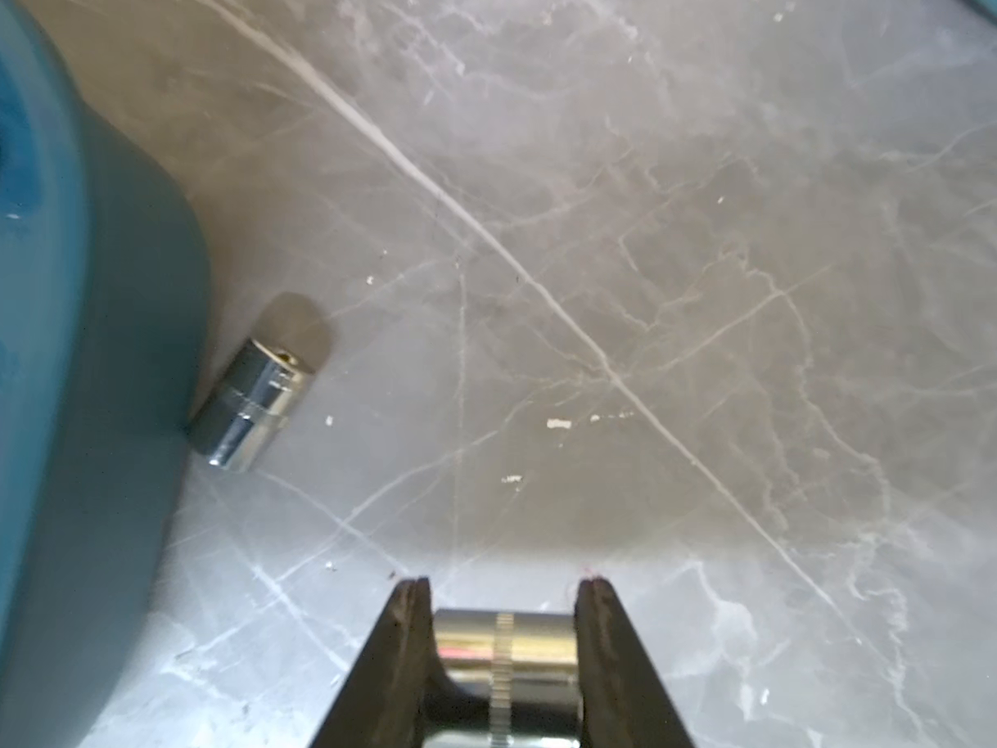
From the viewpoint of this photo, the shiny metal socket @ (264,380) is 12.5 centimetres away.
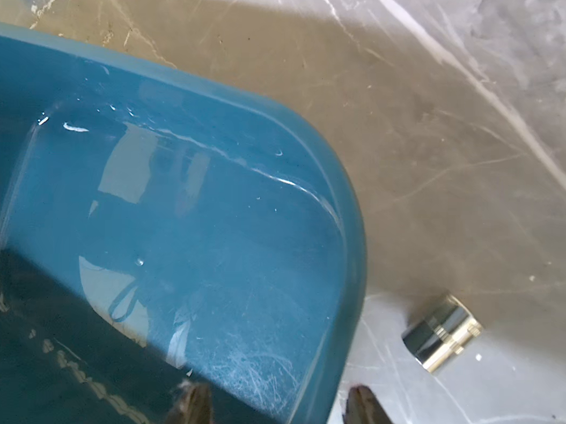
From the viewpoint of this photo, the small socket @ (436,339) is 13.3 centimetres away.
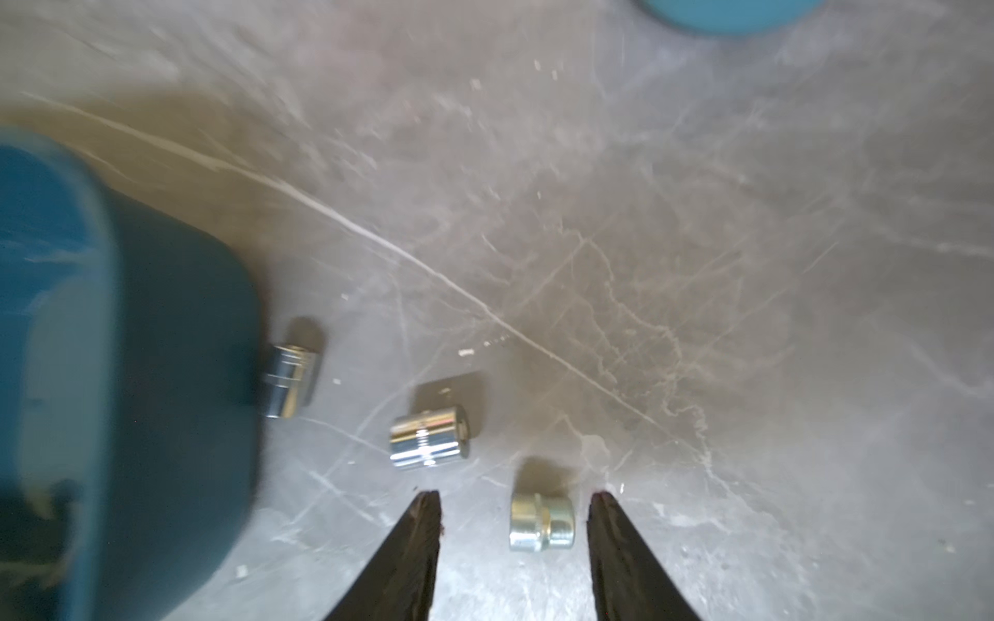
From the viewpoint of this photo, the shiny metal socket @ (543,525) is 13.1 centimetres away.
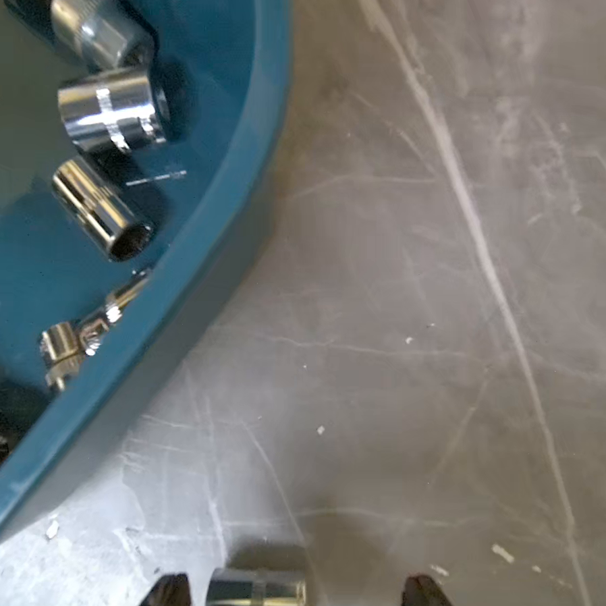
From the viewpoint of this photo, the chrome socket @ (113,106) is 12.4 centimetres away.
